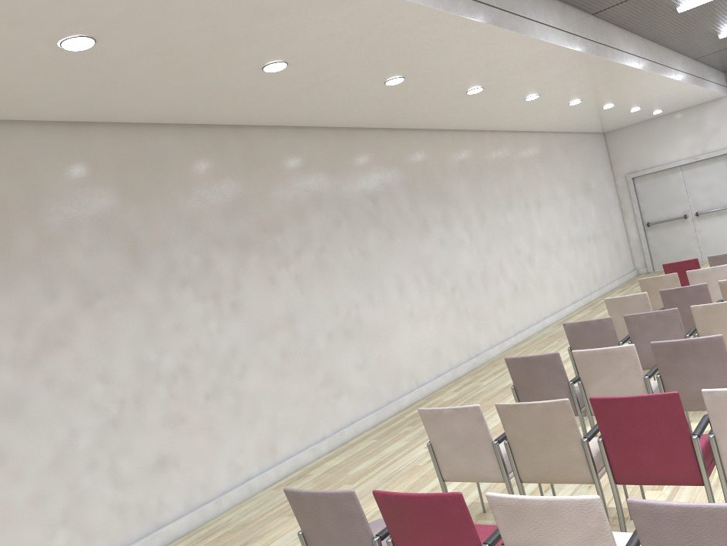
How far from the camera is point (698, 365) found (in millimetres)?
4381

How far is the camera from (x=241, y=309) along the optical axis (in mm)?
6640

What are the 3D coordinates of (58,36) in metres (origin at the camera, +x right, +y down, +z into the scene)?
(-1.73, -1.34, 3.91)

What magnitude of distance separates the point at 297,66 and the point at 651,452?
3.84 m

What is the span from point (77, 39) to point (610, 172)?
14.5 m

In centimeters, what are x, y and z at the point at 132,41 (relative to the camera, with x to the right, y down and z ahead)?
(-142, -142, 421)

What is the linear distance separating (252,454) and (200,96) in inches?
129

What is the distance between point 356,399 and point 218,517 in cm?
227

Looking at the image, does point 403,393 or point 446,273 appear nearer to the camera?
point 403,393

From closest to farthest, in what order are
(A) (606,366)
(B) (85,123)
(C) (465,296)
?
1. (A) (606,366)
2. (B) (85,123)
3. (C) (465,296)

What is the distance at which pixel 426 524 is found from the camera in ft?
9.15

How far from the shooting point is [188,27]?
13.8 feet

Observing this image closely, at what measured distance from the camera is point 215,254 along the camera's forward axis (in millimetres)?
6512

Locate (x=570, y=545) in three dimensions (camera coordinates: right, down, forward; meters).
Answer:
(0.74, 0.98, 2.44)

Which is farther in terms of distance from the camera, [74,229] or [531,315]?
[531,315]

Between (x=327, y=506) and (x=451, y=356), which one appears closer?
(x=327, y=506)

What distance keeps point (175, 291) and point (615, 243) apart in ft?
39.8

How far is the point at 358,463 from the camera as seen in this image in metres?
6.49

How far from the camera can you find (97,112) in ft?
17.9

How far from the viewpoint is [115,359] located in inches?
217

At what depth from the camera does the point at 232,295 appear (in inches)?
259

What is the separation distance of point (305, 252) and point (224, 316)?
138cm

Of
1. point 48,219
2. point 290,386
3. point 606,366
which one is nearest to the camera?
point 606,366
